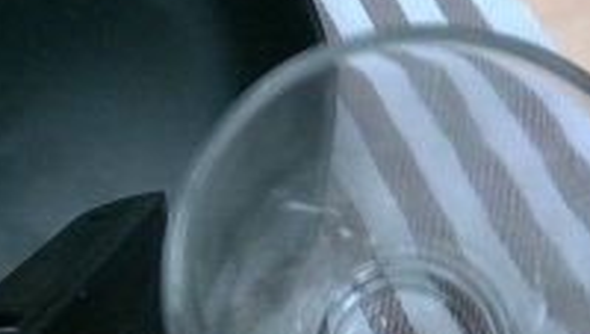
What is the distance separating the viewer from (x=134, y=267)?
8.8 cm

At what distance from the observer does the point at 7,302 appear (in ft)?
0.24

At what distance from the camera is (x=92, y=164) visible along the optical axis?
0.660 ft

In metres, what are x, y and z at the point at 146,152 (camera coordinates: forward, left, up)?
(0.200, 0.044, 0.004)

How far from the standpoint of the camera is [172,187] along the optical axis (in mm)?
194

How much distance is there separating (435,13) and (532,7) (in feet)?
0.11

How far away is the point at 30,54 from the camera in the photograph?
0.22 m

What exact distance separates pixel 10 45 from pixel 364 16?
11.5 cm

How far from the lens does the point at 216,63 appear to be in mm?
206

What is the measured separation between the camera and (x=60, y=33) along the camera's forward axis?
219 mm

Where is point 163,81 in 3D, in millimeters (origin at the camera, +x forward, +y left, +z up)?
(208, 40, 26)

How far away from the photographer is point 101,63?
0.700 feet

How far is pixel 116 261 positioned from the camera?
0.274 feet

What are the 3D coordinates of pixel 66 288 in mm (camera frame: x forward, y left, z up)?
(75, 26, -14)
